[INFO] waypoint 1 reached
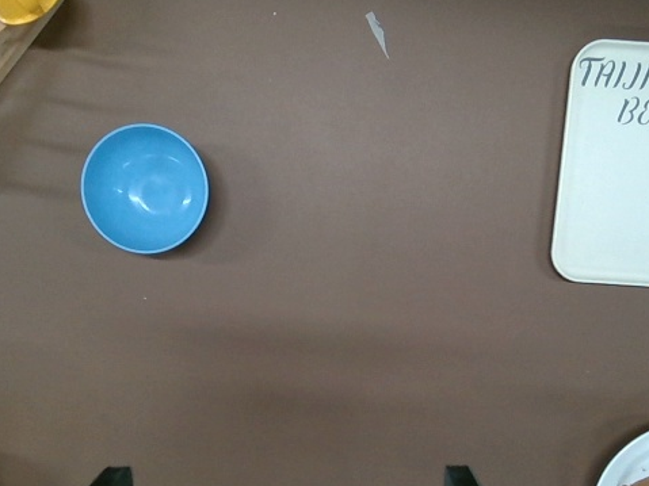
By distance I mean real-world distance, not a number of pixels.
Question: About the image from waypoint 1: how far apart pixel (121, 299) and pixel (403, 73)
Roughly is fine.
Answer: 0.41 meters

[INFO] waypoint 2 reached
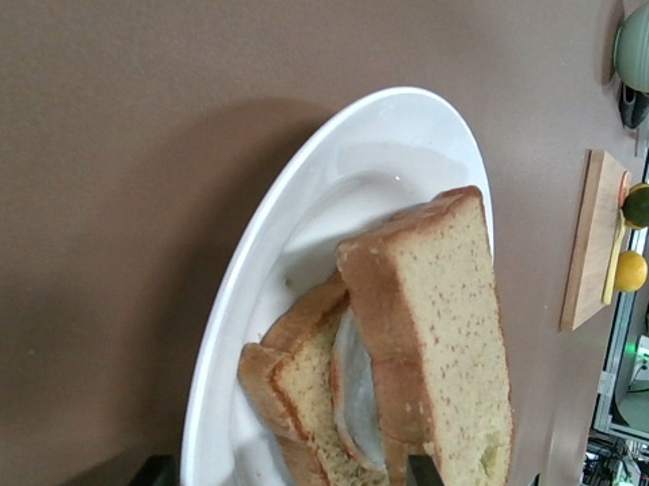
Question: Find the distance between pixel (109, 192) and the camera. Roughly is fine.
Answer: 0.14 meters

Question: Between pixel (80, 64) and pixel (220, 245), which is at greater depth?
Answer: Pixel (220, 245)

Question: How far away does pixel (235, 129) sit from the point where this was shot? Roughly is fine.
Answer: 0.17 meters

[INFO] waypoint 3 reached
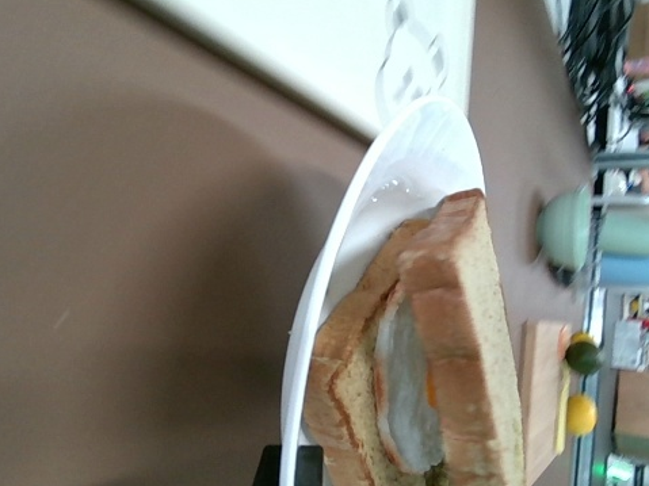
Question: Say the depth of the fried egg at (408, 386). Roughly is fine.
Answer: 0.19 meters

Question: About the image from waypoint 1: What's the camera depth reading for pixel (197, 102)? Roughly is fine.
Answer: 0.60 meters

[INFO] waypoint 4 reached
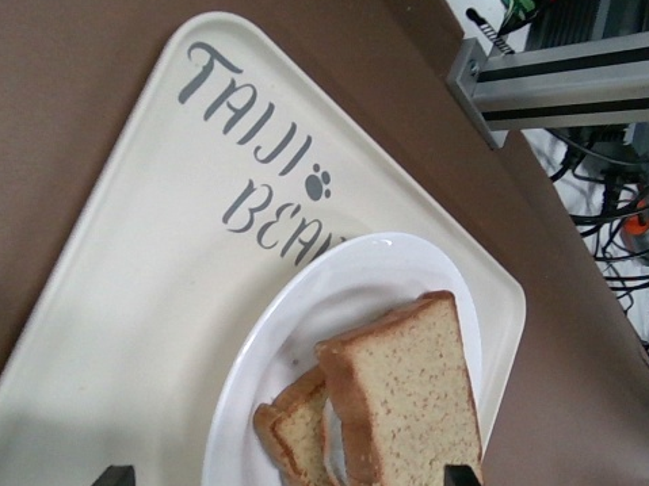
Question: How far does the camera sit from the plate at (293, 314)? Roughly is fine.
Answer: 0.26 meters

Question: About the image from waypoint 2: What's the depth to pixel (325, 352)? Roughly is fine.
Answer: 0.18 meters

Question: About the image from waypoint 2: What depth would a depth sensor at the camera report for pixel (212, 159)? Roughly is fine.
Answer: 0.16 meters

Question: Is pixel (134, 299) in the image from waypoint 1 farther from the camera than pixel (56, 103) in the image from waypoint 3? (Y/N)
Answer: Y

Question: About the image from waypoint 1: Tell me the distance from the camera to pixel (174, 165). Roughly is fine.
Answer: 0.58 meters

